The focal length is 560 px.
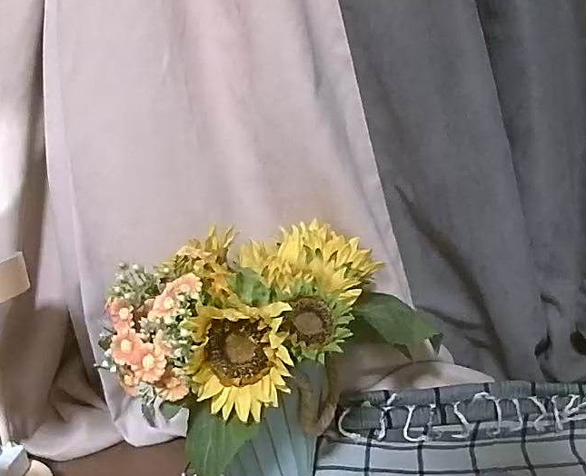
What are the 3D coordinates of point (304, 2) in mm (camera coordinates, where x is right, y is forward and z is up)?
(7, 620, 281)

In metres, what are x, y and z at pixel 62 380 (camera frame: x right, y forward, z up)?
(-0.340, 0.745, -0.190)

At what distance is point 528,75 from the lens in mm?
556

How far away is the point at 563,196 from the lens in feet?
1.928

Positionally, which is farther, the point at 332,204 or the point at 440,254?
the point at 440,254

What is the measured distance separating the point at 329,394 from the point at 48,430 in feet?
1.412

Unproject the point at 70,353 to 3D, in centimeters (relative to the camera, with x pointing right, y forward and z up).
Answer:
(-32.6, 75.3, -15.3)

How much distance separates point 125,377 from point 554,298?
1.608ft

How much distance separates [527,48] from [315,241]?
0.312 metres

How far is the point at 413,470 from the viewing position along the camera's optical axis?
0.572 meters

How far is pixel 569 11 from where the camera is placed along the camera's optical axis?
0.545 metres

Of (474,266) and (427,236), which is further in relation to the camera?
(427,236)

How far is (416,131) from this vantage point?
61.2 centimetres

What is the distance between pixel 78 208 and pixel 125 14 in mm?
229

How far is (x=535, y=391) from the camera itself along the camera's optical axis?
25.02 inches

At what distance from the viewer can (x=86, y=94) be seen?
59.7 centimetres

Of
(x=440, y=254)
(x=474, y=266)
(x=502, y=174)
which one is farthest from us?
(x=440, y=254)

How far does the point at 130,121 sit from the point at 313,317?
0.316 metres

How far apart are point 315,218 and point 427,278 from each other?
0.174 metres

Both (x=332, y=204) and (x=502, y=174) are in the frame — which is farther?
(x=332, y=204)

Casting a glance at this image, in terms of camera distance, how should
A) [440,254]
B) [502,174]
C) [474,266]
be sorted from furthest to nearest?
[440,254], [474,266], [502,174]

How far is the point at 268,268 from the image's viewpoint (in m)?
0.489

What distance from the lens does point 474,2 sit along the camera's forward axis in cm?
53.8
